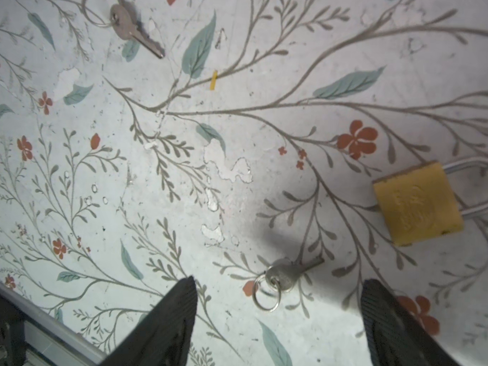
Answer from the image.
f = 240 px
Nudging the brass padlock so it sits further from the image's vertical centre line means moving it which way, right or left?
right
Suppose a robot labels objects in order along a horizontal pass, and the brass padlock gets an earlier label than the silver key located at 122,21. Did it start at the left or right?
right
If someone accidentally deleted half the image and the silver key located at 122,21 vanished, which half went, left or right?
left
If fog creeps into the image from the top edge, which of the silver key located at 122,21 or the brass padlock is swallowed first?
the silver key
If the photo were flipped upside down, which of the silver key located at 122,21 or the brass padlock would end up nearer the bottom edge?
the silver key
